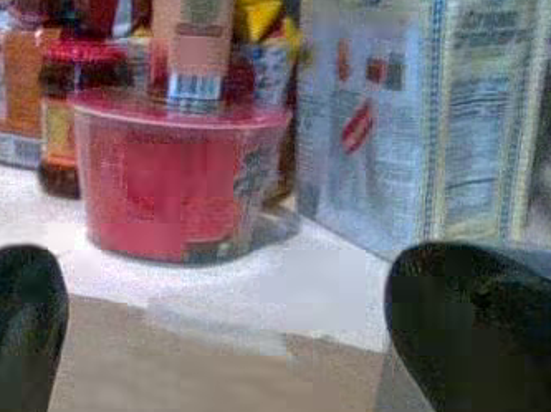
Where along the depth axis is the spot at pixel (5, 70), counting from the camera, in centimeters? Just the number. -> 50.4
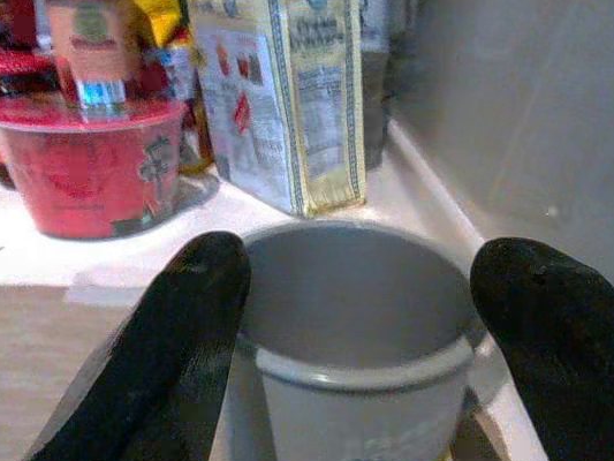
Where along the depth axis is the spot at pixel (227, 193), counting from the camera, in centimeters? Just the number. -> 41.7
